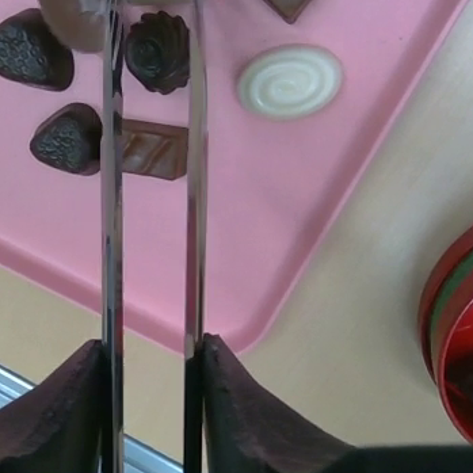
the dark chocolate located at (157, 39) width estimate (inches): 1
